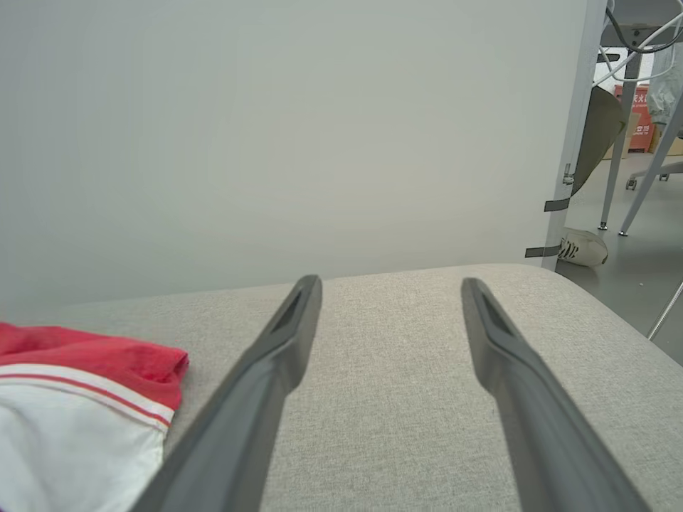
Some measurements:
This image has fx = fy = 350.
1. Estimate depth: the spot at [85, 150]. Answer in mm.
roughly 611 mm
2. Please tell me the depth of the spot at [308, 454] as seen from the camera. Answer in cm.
roughly 23.5 cm
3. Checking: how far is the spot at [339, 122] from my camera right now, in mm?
roughly 565 mm
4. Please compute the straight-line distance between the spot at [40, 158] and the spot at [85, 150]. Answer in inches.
roughly 3.4 in
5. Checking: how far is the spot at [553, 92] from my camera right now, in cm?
roughly 51.9 cm
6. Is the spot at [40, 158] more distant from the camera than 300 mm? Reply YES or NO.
YES
